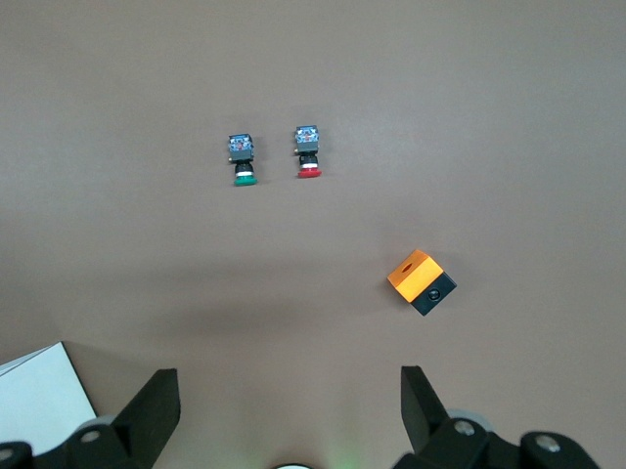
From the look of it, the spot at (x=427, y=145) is 62.6 centimetres from the camera.
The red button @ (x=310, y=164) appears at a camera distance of 60.8 centimetres.
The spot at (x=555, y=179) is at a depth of 63.1 centimetres.
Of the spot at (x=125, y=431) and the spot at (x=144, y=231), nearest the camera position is the spot at (x=125, y=431).
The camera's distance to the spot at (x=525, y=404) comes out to 68.2 centimetres.
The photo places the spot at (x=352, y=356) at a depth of 67.4 centimetres.
